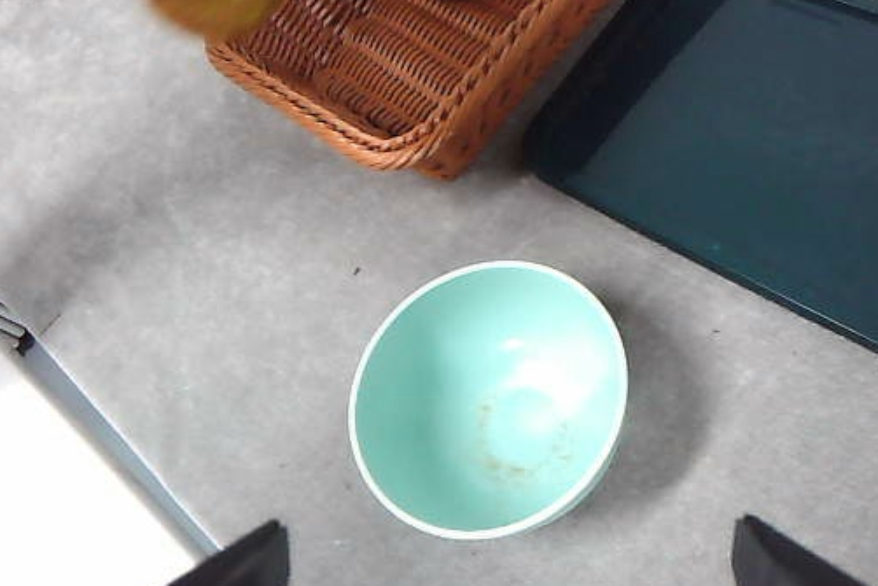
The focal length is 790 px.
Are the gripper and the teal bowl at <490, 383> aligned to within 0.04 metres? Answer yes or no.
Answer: no
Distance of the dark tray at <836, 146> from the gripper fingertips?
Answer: 0.316 metres
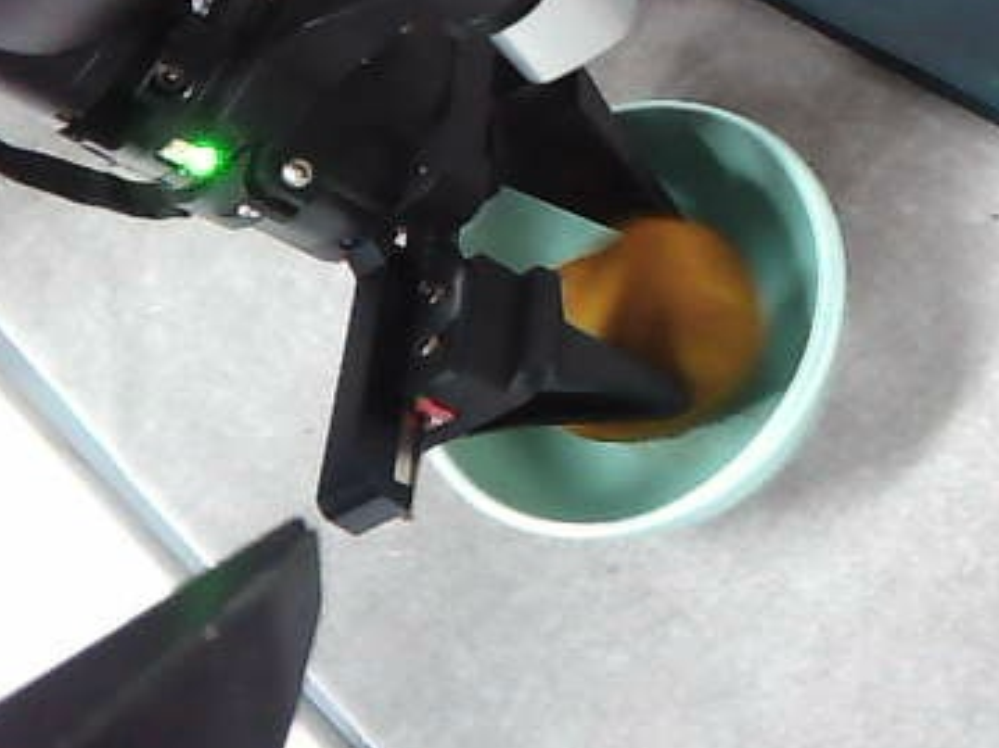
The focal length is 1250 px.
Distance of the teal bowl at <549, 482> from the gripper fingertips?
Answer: 0.206 metres
